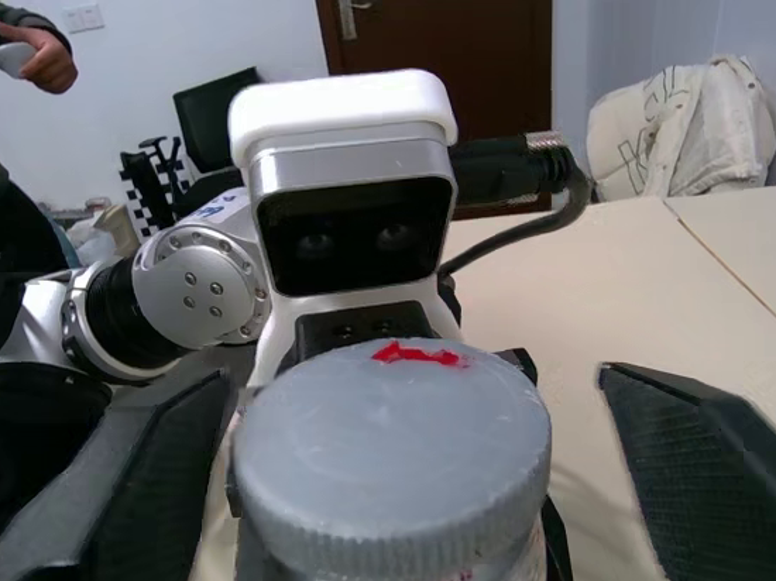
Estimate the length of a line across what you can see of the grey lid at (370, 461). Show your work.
Real size ≈ 4.3 cm
Edge pixels: (234, 461), (549, 461)
Apparent size = 549 - 234 = 315 px
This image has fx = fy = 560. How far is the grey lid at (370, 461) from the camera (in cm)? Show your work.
Depth = focal length × real size / apparent size = 560 × 4.3 / 315 = 7.6 cm
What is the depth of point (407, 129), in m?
0.110
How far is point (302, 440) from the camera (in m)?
0.077
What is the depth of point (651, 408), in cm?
8.5
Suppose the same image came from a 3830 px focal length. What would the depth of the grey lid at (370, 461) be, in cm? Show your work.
Depth = focal length × real size / apparent size = 3830 × 4.3 / 315 = 52.3 cm
